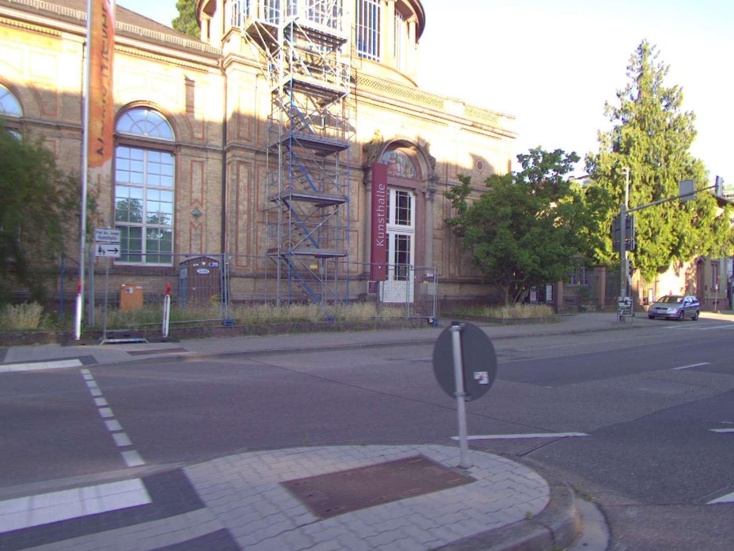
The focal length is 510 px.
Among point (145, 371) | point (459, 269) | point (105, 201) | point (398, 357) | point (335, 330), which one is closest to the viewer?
point (145, 371)

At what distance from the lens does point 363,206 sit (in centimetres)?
2246

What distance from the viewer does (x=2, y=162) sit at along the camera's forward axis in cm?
1152

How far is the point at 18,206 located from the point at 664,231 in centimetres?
4018

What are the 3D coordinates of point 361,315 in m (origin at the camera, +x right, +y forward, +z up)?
(-0.20, 17.41, -1.33)

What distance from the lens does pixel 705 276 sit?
168 ft

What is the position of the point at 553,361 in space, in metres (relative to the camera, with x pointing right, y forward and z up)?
(3.90, 10.84, -1.74)

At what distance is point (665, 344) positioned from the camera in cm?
1455

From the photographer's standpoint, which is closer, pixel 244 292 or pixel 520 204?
pixel 244 292

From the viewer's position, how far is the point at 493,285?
1100 inches

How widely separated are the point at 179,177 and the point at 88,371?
11617 mm

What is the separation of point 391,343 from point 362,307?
13.6 ft

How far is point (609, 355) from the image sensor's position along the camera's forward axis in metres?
12.0

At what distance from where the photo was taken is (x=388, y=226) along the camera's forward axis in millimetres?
24047

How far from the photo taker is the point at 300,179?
66.8ft

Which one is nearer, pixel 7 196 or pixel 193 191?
pixel 7 196

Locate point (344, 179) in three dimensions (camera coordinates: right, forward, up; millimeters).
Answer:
(-987, 22220, 4038)

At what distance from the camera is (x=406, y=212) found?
2506cm

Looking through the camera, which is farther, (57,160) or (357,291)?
(357,291)

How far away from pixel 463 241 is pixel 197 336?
14.2 metres

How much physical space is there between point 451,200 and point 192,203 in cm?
1195

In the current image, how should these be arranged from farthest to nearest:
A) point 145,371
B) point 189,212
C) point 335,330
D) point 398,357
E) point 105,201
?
point 189,212, point 105,201, point 335,330, point 398,357, point 145,371

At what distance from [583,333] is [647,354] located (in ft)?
20.7
